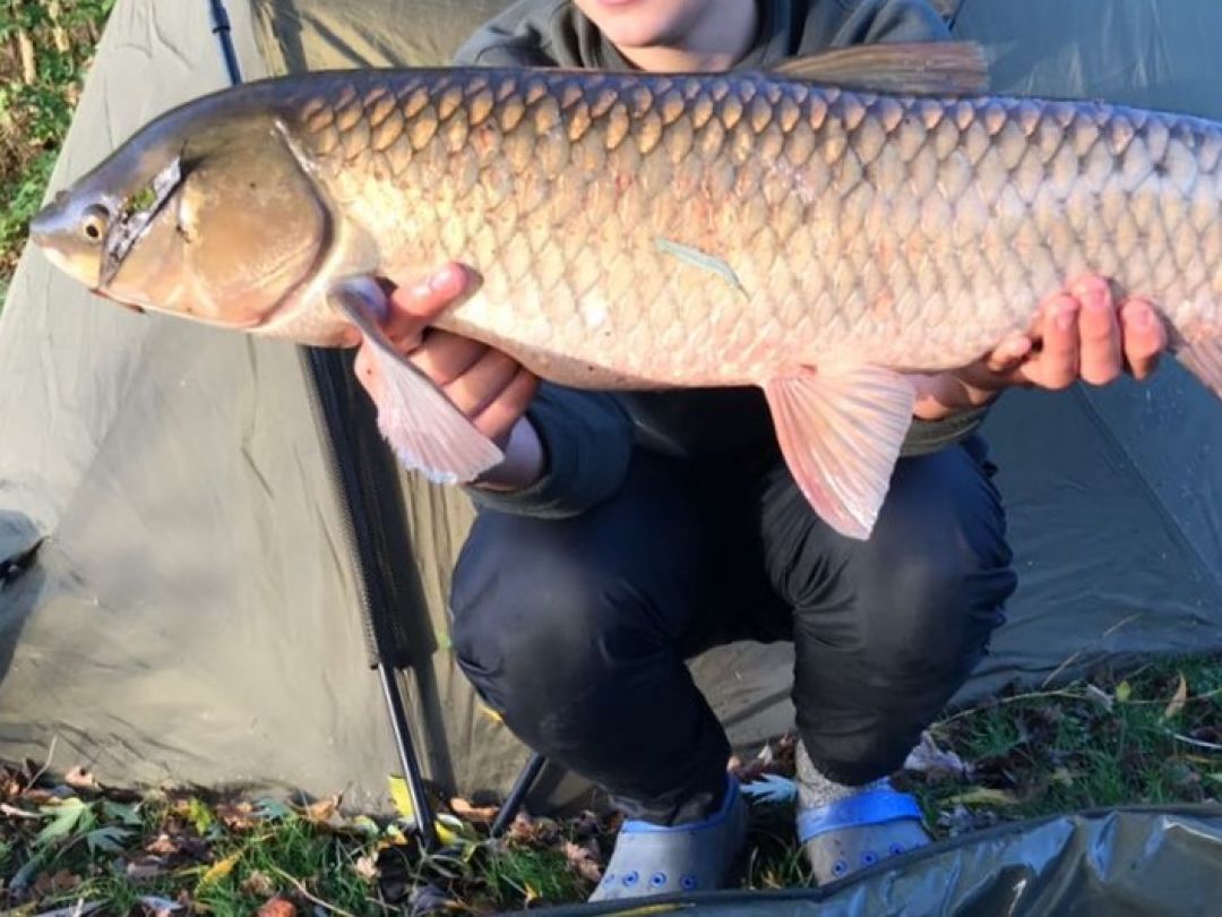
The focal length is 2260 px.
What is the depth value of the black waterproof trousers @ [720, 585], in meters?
About 1.955 m
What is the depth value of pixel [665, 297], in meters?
About 1.638 m
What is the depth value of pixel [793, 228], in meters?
About 1.635 m
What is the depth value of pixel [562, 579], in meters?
About 1.817 m
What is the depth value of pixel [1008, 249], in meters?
About 1.648 m
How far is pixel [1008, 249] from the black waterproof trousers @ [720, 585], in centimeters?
About 44.9 cm
